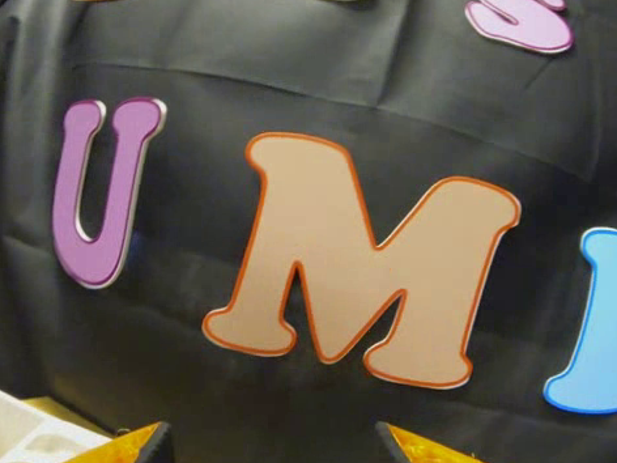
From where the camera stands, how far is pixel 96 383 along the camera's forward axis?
1.925ft

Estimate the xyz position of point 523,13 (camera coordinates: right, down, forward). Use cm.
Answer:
(40.5, -46.2, 60.5)

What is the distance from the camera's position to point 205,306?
0.544 m

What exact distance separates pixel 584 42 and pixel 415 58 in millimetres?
364

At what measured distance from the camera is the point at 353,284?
1.673 feet

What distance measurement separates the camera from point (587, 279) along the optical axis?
1.626 feet

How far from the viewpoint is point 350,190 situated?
1.674 ft

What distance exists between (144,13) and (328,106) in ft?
1.577

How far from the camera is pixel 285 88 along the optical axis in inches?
22.54

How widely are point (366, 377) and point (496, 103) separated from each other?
1.571 ft

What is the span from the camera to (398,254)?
50.2 centimetres

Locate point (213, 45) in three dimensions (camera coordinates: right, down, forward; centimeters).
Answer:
(-15.2, -35.2, 61.8)

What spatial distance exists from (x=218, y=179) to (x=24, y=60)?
61.4 centimetres

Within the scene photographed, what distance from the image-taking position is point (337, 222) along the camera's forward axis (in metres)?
0.509

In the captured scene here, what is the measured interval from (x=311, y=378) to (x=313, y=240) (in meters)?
0.211

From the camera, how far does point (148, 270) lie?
55.4 cm

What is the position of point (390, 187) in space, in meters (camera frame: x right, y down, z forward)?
(0.105, -0.064, 0.527)

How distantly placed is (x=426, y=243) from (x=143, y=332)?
1.368ft
